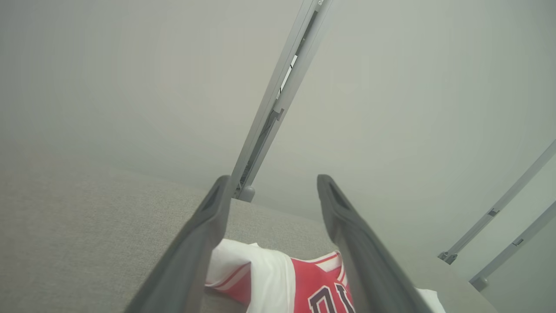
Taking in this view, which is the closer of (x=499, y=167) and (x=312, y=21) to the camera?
(x=312, y=21)

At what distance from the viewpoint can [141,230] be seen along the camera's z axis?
23.5 centimetres

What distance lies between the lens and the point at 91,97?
491 mm

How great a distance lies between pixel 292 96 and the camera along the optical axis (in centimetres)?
56.3

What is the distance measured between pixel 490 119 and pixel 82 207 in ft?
3.317

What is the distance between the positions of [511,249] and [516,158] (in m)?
0.357

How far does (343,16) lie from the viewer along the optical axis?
0.495 m

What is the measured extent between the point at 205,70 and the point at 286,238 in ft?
1.365

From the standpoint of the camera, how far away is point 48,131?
1.671 feet

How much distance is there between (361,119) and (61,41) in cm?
74.1

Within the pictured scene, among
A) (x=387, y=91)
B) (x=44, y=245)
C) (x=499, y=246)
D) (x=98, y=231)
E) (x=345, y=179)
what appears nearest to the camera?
(x=44, y=245)

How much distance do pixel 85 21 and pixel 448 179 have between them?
111.8cm

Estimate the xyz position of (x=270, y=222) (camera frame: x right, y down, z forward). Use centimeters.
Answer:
(-1.3, 9.8, 35.9)

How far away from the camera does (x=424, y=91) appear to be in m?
0.596

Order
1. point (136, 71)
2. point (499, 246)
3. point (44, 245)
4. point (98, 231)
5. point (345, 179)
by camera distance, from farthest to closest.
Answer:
point (499, 246) → point (345, 179) → point (136, 71) → point (98, 231) → point (44, 245)

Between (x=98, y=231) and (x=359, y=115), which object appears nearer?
(x=98, y=231)

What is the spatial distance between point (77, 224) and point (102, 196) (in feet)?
0.179

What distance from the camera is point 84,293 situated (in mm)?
159

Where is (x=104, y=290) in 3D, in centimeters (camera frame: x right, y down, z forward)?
(-14.2, 10.3, 16.7)

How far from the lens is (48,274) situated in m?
0.159

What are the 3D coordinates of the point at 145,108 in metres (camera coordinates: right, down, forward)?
(-0.323, -0.136, 0.518)

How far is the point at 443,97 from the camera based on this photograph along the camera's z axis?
61.0cm
